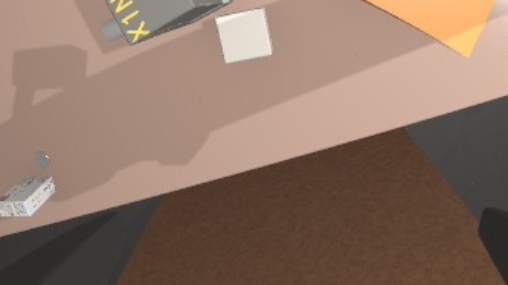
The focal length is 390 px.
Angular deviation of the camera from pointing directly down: 22°
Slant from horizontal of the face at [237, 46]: 0°
